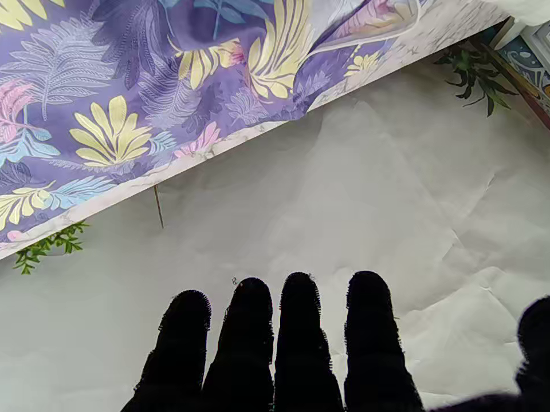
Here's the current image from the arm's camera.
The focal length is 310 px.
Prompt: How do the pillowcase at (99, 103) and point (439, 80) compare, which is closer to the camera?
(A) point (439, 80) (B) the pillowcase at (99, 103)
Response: B

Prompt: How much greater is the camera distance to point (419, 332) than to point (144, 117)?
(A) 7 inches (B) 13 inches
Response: B

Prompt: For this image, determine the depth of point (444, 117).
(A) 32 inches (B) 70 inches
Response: A

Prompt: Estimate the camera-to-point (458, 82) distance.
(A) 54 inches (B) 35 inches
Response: B

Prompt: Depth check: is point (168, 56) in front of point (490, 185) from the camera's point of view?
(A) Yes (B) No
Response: A

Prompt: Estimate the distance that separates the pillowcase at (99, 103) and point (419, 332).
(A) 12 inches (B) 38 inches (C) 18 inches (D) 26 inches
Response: D

